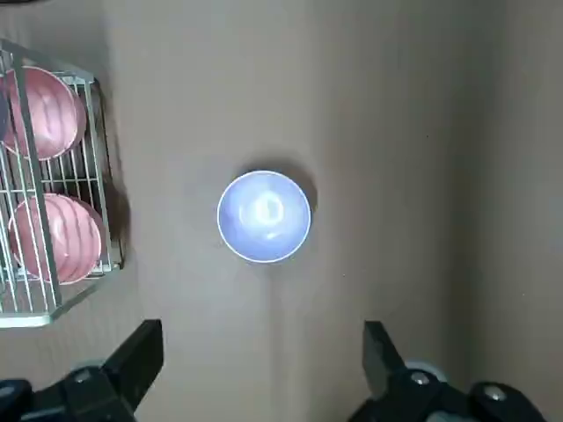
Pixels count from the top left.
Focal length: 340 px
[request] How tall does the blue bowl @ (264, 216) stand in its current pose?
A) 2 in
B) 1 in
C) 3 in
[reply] A
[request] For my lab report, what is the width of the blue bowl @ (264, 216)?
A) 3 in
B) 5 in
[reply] B
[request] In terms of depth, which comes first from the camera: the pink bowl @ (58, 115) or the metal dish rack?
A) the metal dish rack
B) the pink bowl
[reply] B
